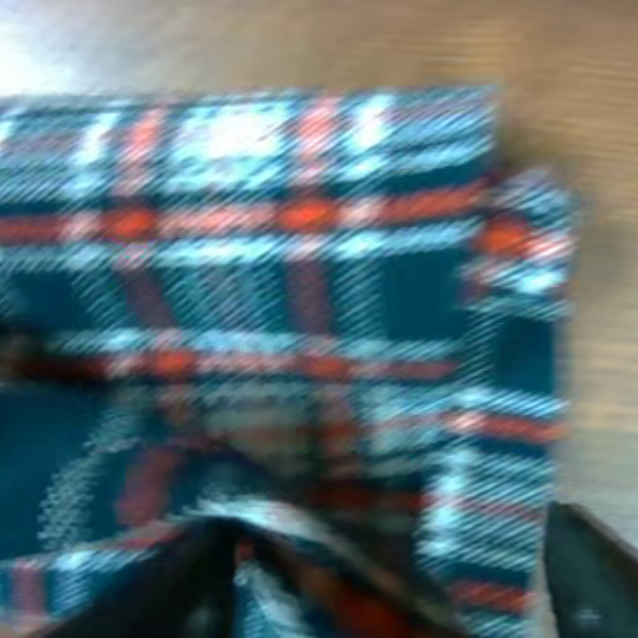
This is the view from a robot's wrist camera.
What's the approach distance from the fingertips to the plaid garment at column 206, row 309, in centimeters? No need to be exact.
5 centimeters or so.

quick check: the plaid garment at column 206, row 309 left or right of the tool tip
left

